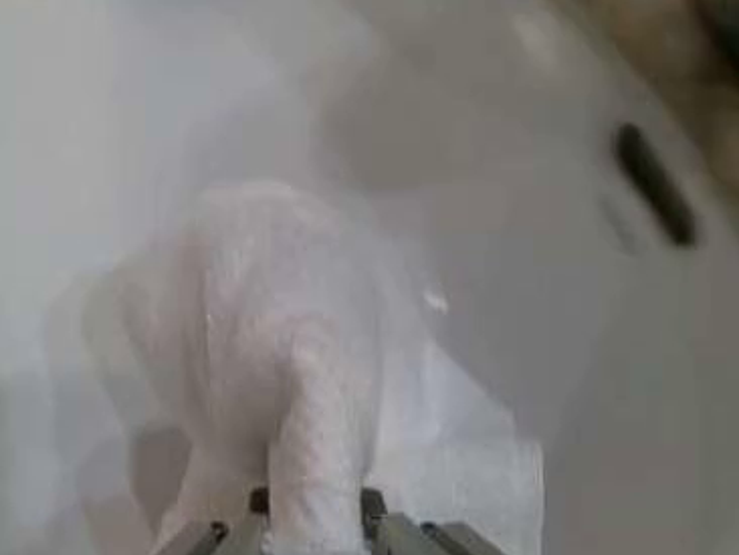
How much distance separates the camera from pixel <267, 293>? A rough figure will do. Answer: About 20 cm
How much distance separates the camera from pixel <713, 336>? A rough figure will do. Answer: About 29 cm
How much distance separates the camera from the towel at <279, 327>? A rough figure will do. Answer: About 19 cm
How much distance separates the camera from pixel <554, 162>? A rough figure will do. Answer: About 34 cm
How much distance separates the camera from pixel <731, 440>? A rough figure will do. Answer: About 29 cm
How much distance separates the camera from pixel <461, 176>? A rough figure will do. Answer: About 36 cm
